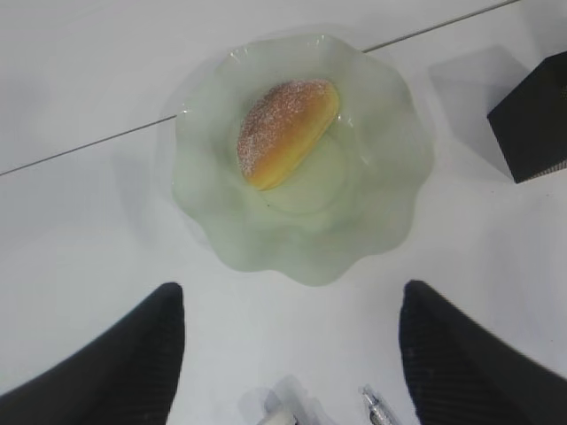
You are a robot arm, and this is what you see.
[request] Compute the depth of the bread @ [286, 132] in camera coordinates. Give it in cm.
[reply] 36.0
[request] how far ahead of the gripper tips is the plate @ [372, 212] along its axis
Give it in cm.
[reply] 25.6
[request] lateral offset of the bread @ [286, 132] from the gripper fingers, in cm? Use signs: + is left.
[reply] 0.2
[request] How much do the fingers need to go left or right to get in line with the plate @ [372, 212], in cm? Positive means left.
[reply] -7.5
